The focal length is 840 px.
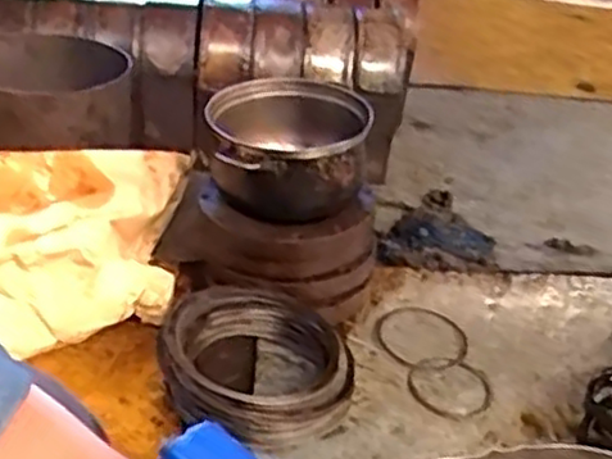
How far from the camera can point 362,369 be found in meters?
1.027

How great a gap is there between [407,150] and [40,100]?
0.682 meters

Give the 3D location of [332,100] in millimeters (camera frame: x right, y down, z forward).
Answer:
(35, -165, 1079)

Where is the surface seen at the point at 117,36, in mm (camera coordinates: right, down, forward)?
(-285, -293, 1292)

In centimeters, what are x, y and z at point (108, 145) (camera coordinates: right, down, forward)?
(-26.4, -11.3, 114.3)

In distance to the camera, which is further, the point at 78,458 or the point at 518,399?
the point at 518,399

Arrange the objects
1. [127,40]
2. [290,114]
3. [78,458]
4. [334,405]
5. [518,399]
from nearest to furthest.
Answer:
[78,458], [334,405], [518,399], [290,114], [127,40]

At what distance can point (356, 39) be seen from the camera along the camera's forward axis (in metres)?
1.327

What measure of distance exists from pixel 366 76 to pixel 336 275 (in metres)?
0.419

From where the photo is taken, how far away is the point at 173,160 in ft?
3.729

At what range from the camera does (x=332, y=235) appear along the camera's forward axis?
100.9 cm

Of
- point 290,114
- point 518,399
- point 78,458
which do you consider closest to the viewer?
point 78,458

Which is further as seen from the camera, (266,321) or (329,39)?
(329,39)

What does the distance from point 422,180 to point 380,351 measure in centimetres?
49.4

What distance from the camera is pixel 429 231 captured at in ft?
3.963

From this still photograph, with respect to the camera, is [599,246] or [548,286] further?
[599,246]

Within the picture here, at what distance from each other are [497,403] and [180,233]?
52.1 cm

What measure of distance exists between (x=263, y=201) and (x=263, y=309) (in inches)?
5.14

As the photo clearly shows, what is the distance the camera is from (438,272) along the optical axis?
1161 millimetres

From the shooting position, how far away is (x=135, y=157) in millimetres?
1121

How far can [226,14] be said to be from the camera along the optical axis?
1352 millimetres

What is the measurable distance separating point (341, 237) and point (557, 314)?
12.94 inches

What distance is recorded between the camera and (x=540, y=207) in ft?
4.422
